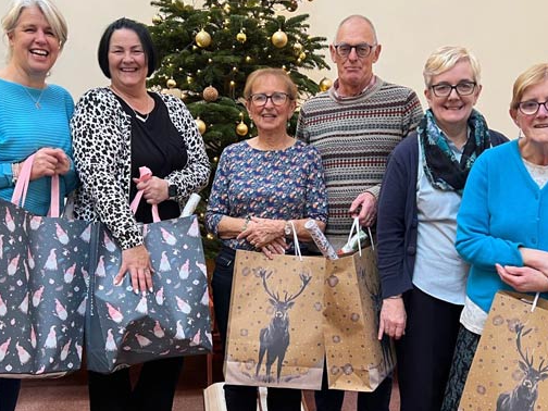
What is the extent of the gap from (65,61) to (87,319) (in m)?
2.26

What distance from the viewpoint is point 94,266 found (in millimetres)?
1519

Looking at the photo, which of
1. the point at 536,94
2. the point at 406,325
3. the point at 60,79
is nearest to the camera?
the point at 536,94

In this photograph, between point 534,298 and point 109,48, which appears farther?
point 109,48

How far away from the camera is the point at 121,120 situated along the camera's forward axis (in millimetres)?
1580

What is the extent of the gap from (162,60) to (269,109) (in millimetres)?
1183

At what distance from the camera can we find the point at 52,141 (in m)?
1.57

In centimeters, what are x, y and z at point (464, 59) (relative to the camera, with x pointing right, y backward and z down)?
(51, -149, -39)

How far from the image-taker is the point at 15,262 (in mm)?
1388

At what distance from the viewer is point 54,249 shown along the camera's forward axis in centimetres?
147

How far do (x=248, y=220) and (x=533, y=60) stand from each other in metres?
2.83

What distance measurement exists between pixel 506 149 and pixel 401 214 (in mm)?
329

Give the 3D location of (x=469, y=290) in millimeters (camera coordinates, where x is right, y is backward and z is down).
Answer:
(519, -1481, 227)

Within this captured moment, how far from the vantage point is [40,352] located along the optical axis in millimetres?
1433

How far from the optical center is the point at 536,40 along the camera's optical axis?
3.62 m

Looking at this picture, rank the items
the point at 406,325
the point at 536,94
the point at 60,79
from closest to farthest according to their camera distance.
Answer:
the point at 536,94
the point at 406,325
the point at 60,79

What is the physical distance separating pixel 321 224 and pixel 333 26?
219 centimetres

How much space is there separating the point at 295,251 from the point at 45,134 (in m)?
0.80

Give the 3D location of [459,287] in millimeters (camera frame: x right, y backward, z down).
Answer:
(513, -1541, 227)

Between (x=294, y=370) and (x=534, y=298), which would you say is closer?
(x=534, y=298)

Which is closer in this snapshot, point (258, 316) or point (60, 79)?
point (258, 316)

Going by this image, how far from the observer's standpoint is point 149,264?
1.54 metres

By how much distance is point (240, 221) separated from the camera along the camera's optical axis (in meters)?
1.68
